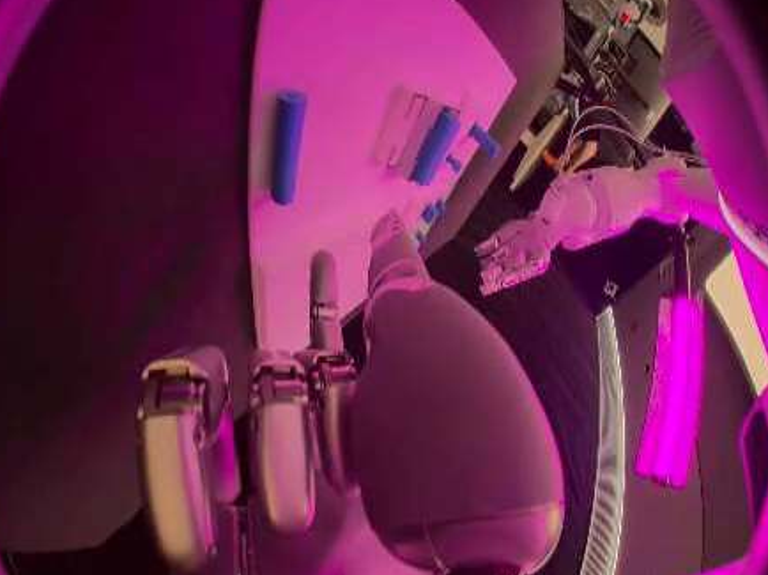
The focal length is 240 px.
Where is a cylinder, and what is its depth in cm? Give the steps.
Pixel: (289, 145)
Edge pixels: (279, 204), (292, 91)
Size in pixels = √((292 − 279)² + (204 − 91)²) = 114 px
Real size ≈ 4.8 cm
Distance from the camera = focal length × real size ÷ size in pixels = 240 × 4.8 ÷ 114 = 10.1 cm
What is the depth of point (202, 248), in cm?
11.7
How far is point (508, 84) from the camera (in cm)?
24.4
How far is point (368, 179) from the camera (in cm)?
19.8
